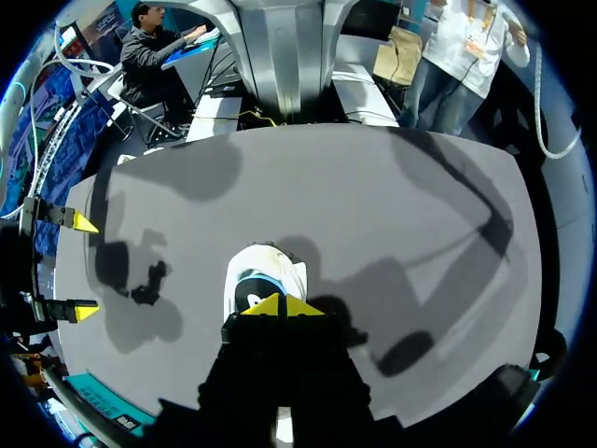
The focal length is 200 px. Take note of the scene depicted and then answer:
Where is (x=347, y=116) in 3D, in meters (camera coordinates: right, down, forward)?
(0.202, -0.390, 0.624)

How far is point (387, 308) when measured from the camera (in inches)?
9.53

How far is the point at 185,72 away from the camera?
679 mm

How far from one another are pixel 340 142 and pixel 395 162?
110mm

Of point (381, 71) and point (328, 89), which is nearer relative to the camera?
point (328, 89)

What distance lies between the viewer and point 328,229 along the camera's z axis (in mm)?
284

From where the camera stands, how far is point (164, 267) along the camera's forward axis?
278mm

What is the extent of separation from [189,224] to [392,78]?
5.236 ft

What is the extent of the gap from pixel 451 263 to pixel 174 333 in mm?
477

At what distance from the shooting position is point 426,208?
0.930ft

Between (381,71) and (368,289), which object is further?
(381,71)

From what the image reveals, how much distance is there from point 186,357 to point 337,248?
0.980ft

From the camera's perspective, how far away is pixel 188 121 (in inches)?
48.90

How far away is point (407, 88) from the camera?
1.041 meters

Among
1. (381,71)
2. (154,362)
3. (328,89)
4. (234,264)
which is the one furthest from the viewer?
(381,71)

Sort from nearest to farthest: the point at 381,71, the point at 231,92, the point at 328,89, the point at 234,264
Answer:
the point at 234,264 < the point at 328,89 < the point at 231,92 < the point at 381,71

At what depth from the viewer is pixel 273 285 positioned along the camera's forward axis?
173 millimetres

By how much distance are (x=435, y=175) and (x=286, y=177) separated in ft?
0.940

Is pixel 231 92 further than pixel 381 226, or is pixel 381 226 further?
pixel 231 92

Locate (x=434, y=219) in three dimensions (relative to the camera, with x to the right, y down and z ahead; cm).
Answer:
(24.5, -0.6, 27.6)

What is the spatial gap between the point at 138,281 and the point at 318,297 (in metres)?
0.319

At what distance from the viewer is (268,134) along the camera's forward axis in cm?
34.4

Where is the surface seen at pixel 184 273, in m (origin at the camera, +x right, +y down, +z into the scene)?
(-0.171, 0.079, 0.274)
